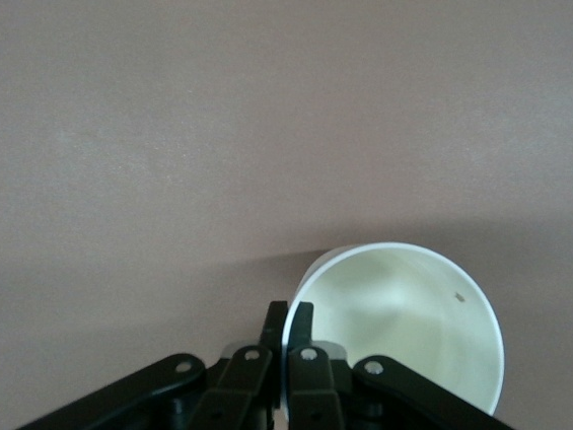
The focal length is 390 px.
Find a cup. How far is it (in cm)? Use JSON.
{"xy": [396, 300], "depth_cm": 20.5}
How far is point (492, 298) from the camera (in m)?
0.225
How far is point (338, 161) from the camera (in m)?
0.224
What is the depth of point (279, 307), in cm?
15.6
